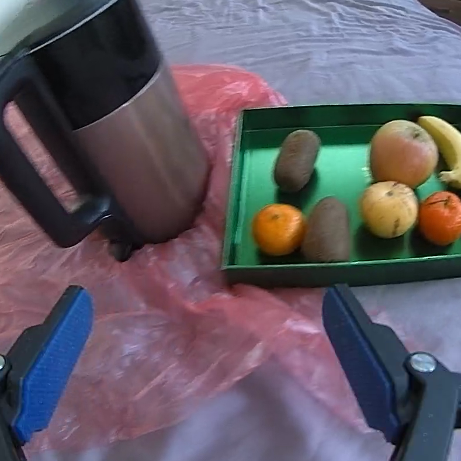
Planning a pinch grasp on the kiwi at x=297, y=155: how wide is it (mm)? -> approx. 37 mm
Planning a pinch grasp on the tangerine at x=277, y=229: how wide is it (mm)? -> approx. 44 mm
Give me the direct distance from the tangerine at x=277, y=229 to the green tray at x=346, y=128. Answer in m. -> approx. 0.19 m
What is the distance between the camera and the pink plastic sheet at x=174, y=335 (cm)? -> approx. 26 cm
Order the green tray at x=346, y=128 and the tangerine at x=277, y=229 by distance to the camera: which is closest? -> the tangerine
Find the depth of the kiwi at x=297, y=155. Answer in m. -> approx. 0.34 m
